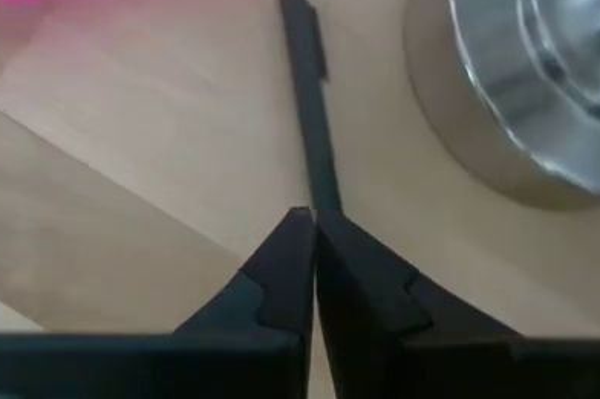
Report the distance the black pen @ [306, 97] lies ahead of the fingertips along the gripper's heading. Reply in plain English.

The along-axis distance from the fingertips to the black pen @ [306, 97] works out to 7.5 cm.

